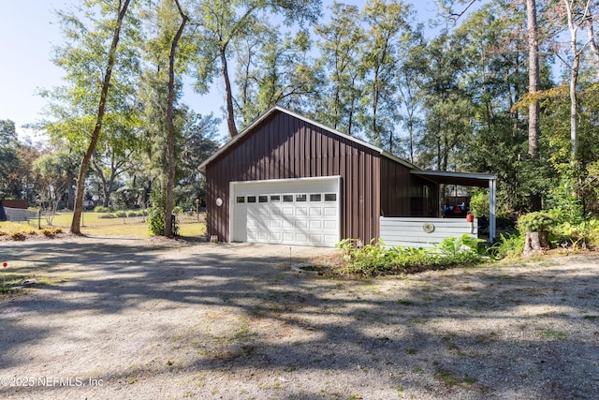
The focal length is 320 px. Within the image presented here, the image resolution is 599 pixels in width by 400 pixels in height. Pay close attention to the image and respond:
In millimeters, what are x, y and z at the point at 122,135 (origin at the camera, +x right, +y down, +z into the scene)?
(-8491, -3092, 15133)

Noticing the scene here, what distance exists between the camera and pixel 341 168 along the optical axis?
989 cm

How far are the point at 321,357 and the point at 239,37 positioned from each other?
21.4 metres

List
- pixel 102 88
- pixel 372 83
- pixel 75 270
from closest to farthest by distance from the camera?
1. pixel 75 270
2. pixel 102 88
3. pixel 372 83

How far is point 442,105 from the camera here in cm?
2114

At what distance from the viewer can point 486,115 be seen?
76.4ft

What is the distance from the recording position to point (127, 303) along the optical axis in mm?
4723

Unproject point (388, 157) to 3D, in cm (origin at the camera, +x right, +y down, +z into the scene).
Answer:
(281, -132, 992)

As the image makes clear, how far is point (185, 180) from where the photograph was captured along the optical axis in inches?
1297

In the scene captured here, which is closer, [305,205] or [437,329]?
[437,329]

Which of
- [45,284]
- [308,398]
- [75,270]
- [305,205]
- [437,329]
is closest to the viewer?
[308,398]

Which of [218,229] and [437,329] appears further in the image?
[218,229]

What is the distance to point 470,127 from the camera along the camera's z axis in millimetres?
21859

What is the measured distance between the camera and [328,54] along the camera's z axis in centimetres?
2359

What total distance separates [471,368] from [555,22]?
1453 cm

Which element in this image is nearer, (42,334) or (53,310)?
(42,334)

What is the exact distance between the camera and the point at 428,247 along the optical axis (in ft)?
25.5

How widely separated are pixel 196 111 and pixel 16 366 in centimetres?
3134

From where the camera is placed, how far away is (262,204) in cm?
1154

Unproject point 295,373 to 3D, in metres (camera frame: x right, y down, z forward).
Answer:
(-0.04, 1.45, 2.64)

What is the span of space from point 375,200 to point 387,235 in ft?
4.15

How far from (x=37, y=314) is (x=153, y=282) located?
1.85 metres

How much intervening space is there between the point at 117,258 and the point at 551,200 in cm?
1413
